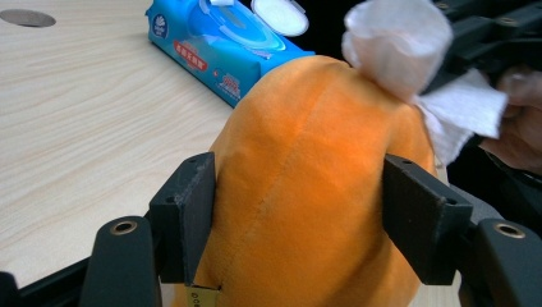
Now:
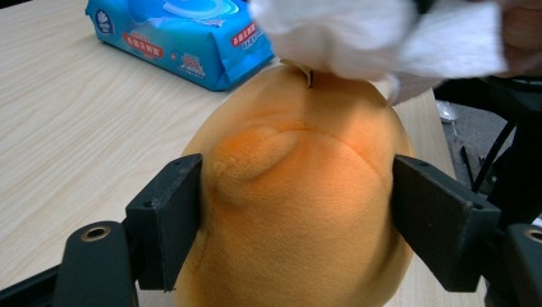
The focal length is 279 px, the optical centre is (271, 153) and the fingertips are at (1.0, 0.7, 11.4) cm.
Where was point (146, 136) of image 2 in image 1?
[170, 139]
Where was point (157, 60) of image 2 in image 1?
[199, 73]
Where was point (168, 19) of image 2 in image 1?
[221, 40]
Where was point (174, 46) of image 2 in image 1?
[219, 65]
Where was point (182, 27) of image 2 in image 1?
[232, 50]
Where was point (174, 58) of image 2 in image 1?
[216, 75]
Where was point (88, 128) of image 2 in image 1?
[119, 117]
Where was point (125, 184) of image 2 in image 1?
[140, 181]
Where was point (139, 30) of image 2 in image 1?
[192, 41]
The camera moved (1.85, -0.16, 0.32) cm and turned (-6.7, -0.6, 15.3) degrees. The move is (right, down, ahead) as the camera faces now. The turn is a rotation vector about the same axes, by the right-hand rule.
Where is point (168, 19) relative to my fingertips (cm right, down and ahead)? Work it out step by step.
Match in image 1: (221, 40)
Lens distortion: small
Without the rotation = (221, 40) rotated by (6.7, 0.6, -15.3) degrees = (187, 19)
Parallax in x = 187 − 168 = 19 px
Pixels from centre = 187 − 271 = -84 px
Depth = (focal length × move right − pixels from centre × move ahead) / parallax = (279 × 1.85 − (-84) × 0.32) / 19 = (516.15 − (-26.88)) / 19 = 543.03 / 19 = 28.6 cm
Right of the camera ≈ -10.7 cm
Down from the camera ≈ -13.9 cm
Offset = (right, down, depth) − fingertips = (-10.7, -13.9, 28.6) − (1.0, 0.7, 11.4) = (-11.7, -14.6, 17.2) cm
If I closed now, would that point be between the fingertips? no
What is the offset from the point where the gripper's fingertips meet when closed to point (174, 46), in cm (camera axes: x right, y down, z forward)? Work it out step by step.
Match in image 1: (219, 65)
Lens distortion: small
Without the rotation = (219, 65) rotated by (6.7, 0.6, -15.3) degrees = (193, 46)
Parallax in x = 193 − 174 = 19 px
Pixels from centre = 193 − 271 = -78 px
Depth = (focal length × move right − pixels from centre × move ahead) / parallax = (279 × 1.85 − (-78) × 0.32) / 19 = (516.15 − (-24.96)) / 19 = 541.11 / 19 = 28.5 cm
Right of the camera = (x − centre x) × depth / focal length = (174 − 271) × 28.5 / 279 = -9.9 cm
Down from the camera = (y − centre y) × depth / focal length = (46 − 153) × 28.5 / 279 = -10.9 cm
Offset = (right, down, depth) − fingertips = (-9.9, -10.9, 28.5) − (1.0, 0.7, 11.4) = (-10.9, -11.6, 17.1) cm
If I closed now, would that point be between the fingertips? no
